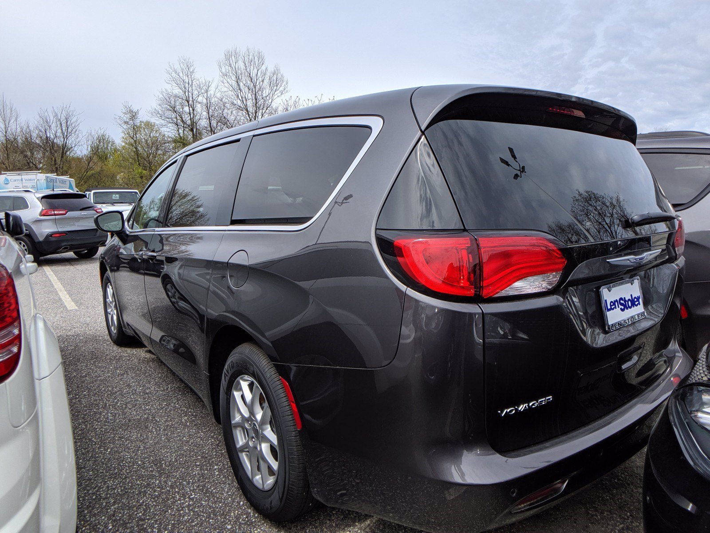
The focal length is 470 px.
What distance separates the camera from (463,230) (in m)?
1.37

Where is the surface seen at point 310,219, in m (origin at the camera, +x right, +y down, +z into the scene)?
(-0.16, -0.18, 1.76)

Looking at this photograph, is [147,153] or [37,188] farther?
[147,153]

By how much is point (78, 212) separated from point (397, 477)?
11.8 meters

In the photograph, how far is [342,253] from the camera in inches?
60.8

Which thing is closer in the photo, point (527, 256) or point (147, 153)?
point (527, 256)

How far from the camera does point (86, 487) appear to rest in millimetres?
2281

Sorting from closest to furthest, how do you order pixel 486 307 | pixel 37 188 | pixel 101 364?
pixel 486 307, pixel 101 364, pixel 37 188

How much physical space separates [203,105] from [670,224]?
37.9 metres

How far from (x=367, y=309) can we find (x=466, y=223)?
39 centimetres

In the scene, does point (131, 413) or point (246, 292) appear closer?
point (246, 292)

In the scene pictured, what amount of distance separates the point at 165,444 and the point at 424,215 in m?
2.13

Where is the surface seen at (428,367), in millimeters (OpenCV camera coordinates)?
(207, 285, 1332)

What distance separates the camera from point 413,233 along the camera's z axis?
1.40 metres

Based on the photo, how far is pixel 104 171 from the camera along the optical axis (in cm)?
4034

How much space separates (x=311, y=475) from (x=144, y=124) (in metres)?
42.5

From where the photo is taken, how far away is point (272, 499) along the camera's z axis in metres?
1.89

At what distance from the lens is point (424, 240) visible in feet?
4.50

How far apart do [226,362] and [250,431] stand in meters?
0.36

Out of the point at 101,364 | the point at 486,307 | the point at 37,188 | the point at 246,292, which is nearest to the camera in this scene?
the point at 486,307

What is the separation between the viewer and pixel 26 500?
121cm

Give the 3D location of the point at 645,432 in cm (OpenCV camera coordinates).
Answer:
(108, 62, 176)

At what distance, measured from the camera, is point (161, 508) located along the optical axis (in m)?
2.12
